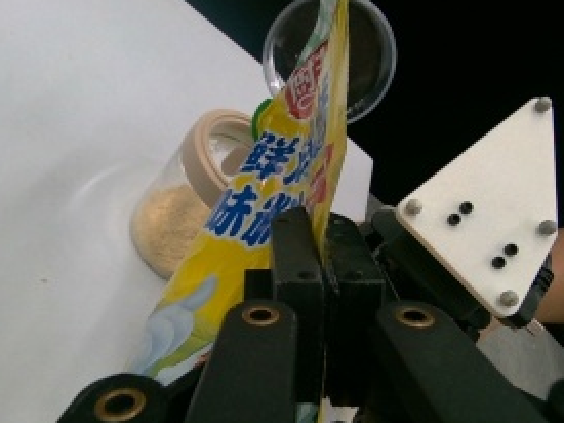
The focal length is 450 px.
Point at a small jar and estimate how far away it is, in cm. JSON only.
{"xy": [181, 196], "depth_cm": 25.7}
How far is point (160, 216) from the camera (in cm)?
27.9
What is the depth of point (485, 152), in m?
0.170
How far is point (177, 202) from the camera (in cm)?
26.1
